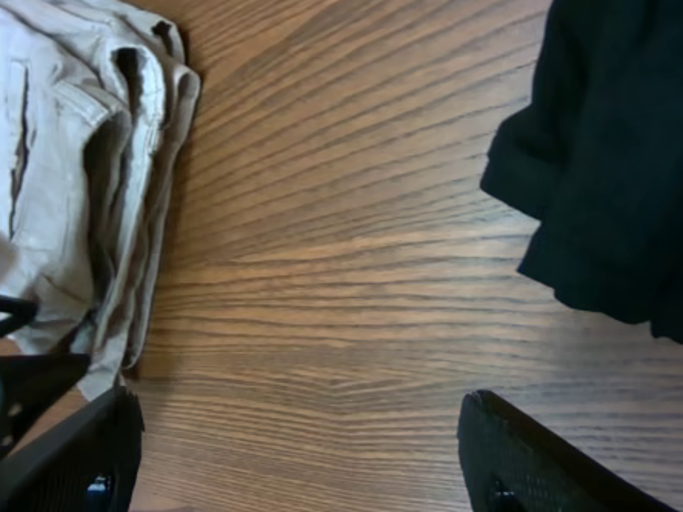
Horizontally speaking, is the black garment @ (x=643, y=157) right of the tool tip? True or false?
true
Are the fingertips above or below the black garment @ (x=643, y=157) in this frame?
below
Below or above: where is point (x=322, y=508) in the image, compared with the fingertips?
below
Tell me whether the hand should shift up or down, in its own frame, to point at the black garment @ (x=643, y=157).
up
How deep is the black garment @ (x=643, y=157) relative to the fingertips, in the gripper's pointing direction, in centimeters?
8.7 centimeters
